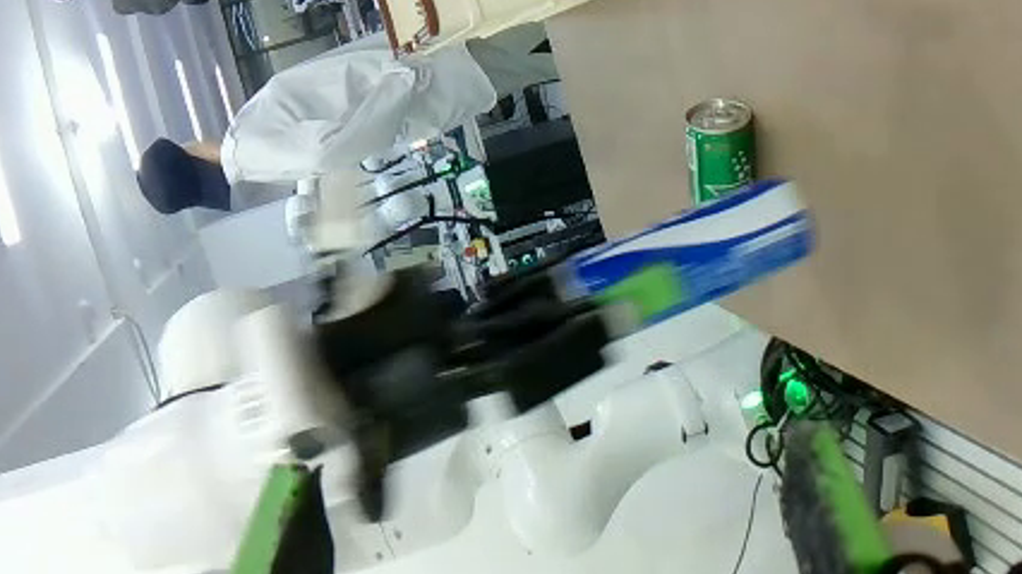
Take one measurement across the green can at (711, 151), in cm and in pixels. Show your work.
True size ~ 5.3 cm
Edge pixels: (687, 151), (754, 151)
Apparent size = 754 - 687 = 67 px
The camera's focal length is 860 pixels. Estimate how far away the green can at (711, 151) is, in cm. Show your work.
Distance from the camera = focal length * true size / apparent size = 860 * 5.3 / 67 = 68.0 cm
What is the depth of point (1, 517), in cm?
122.8
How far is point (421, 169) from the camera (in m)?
3.26
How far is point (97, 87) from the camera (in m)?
4.20
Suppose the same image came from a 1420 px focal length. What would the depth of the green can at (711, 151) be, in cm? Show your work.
Distance from the camera = focal length * true size / apparent size = 1420 * 5.3 / 67 = 112.3 cm
